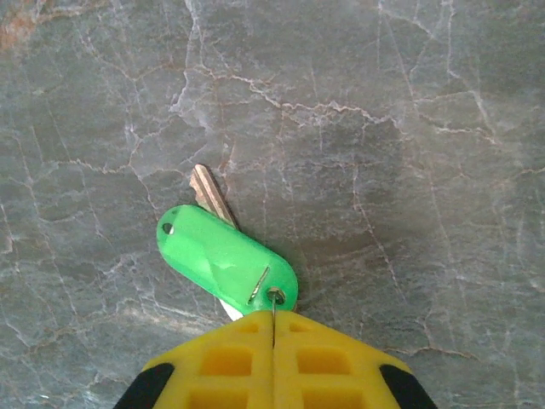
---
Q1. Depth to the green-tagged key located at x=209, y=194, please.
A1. The depth is 10.1 centimeters.

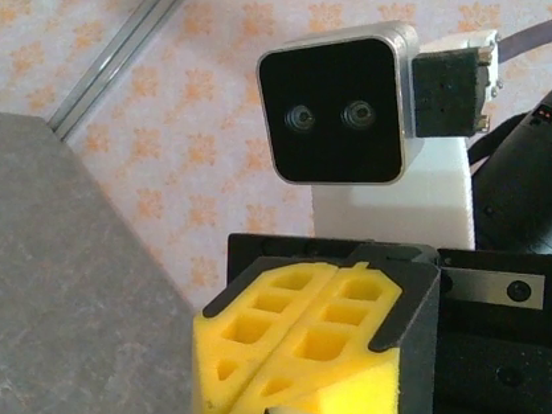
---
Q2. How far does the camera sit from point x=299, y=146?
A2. It's 16.6 centimeters away.

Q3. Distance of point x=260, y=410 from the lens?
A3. It's 9.4 centimeters away.

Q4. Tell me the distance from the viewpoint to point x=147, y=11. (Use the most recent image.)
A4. Roughly 78.1 centimeters from the viewpoint.

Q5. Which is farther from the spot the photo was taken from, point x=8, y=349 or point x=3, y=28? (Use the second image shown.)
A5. It would be point x=3, y=28.

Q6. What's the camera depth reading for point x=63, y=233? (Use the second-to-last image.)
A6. Approximately 11.5 centimeters.

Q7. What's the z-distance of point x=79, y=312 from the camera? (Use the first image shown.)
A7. Estimated at 11.9 centimeters.

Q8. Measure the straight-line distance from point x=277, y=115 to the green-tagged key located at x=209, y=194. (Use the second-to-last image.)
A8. 3.1 centimeters or so.

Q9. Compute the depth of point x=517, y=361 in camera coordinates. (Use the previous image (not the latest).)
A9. I'd say 9.1 centimeters.

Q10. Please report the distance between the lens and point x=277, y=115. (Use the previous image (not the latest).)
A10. Roughly 9.5 centimeters from the viewpoint.

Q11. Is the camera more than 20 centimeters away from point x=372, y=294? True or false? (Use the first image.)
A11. False

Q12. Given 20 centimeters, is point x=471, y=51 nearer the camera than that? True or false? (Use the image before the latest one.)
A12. True

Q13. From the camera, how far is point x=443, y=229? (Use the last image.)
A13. That's 17.1 centimeters.

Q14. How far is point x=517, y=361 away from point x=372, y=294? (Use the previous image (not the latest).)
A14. Just about 4.2 centimeters.

